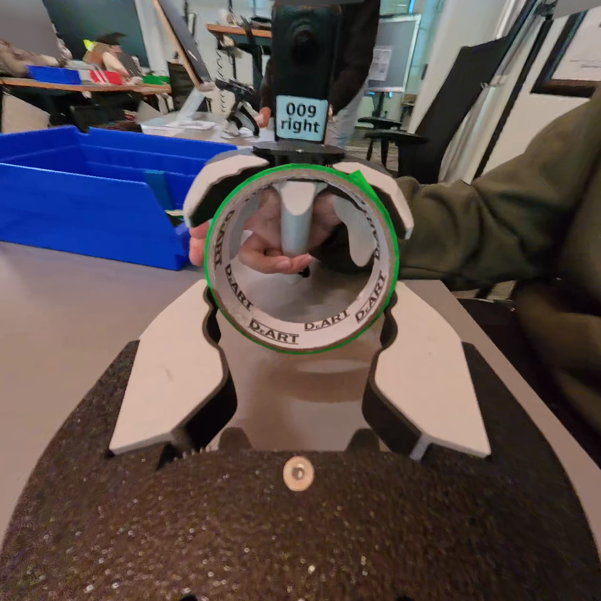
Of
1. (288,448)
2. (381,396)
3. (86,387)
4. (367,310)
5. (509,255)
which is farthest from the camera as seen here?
(509,255)

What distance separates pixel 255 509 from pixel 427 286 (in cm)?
31.7

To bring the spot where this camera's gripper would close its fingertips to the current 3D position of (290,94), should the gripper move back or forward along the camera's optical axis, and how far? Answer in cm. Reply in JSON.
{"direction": "forward", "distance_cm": 4.7}

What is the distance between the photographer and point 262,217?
0.651 feet

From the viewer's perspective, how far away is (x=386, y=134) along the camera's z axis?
1003 millimetres

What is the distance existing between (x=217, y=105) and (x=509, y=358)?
548.2 cm

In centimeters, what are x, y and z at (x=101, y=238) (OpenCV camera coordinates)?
(-22.5, -7.0, 28.5)

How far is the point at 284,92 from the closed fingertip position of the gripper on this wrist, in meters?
0.153

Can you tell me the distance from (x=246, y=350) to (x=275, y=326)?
0.325 ft

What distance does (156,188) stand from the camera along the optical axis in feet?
1.289

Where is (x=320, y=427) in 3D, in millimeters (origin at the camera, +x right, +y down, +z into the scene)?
(14, 88, 175)

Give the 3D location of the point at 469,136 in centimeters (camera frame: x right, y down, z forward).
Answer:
(208.3, -202.9, 311.0)

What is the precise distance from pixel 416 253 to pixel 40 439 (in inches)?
14.80

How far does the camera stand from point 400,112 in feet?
14.196

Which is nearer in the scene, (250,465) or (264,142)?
(250,465)

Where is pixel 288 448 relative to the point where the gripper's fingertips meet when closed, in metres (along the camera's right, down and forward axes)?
(-0.007, 0.106, 0.020)

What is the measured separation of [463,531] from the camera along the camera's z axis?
4.2 cm

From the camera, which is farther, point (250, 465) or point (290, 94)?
point (290, 94)

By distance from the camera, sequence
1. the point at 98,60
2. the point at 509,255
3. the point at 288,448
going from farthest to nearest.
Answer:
the point at 98,60 > the point at 509,255 > the point at 288,448

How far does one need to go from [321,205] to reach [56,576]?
0.685ft

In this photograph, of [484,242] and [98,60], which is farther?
[98,60]

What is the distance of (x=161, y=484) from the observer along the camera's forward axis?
47 mm

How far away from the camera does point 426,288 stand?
0.308 m

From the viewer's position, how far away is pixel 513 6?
2.517 meters

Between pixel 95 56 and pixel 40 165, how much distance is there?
3.403 meters

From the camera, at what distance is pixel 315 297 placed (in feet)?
0.918

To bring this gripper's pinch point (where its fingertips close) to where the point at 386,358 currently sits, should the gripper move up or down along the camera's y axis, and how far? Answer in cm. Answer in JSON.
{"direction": "down", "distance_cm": 2.9}
